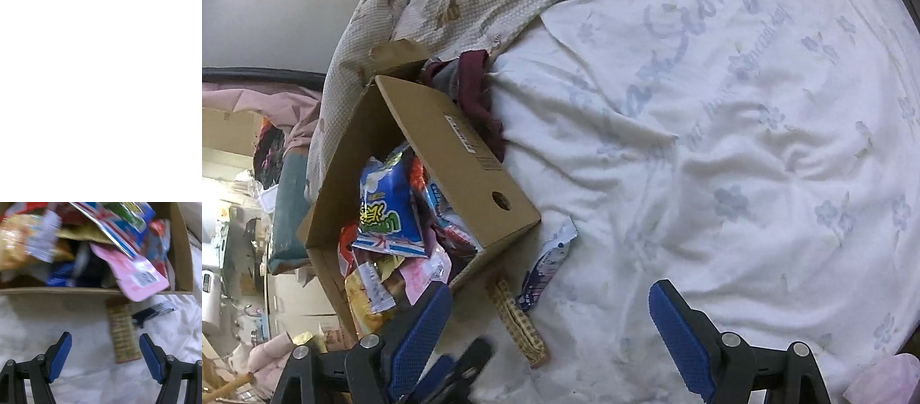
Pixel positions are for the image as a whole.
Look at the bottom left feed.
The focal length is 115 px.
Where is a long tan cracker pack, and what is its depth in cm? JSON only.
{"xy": [122, 332], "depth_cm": 15.4}
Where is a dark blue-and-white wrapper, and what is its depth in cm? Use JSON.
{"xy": [155, 312], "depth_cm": 16.3}
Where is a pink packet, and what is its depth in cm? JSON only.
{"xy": [134, 273], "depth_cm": 10.3}
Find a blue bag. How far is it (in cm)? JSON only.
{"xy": [123, 209], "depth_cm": 8.8}
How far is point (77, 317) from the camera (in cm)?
16.0
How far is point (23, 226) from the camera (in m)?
0.075
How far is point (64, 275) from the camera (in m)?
0.131
